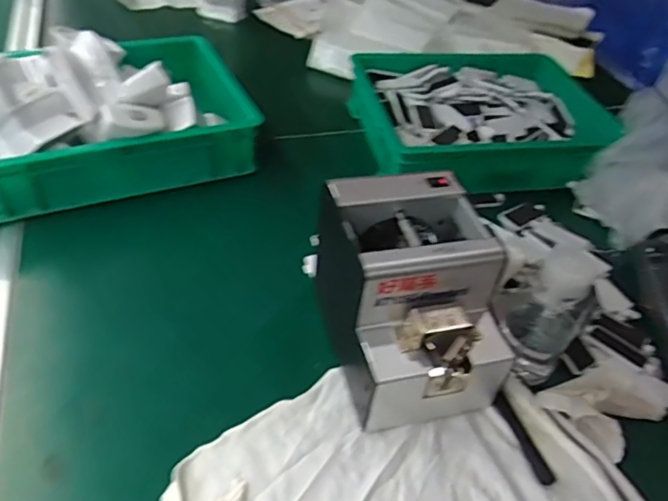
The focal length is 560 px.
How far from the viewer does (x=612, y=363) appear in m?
0.553

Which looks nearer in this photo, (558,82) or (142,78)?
(142,78)

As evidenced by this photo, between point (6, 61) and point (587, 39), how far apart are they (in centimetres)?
107.3

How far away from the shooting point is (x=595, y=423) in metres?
0.494

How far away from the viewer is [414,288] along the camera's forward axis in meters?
0.455

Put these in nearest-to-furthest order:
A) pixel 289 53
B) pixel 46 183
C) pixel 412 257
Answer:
pixel 412 257
pixel 46 183
pixel 289 53

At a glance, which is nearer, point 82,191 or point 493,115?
point 82,191

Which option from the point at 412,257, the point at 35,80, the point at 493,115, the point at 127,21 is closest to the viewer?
the point at 412,257

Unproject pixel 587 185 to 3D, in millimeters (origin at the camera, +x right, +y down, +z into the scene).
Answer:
(342, -87, 761)

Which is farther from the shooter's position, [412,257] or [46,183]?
[46,183]

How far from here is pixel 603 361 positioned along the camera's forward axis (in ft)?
1.832

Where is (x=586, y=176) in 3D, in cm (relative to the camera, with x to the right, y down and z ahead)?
(34.2, -10.0, 76.5)

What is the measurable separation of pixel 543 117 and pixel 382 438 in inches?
23.93

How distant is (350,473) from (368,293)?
152 mm

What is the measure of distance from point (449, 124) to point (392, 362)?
0.460 m

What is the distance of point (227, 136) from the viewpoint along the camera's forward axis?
666 millimetres

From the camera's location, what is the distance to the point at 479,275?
46.8 centimetres

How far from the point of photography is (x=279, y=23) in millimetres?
1028

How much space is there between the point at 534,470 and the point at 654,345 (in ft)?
0.684

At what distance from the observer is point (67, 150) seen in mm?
595

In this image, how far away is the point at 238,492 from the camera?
0.434 meters

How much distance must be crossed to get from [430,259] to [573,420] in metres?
0.202

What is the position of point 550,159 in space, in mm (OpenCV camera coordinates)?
(281, -119, 734)
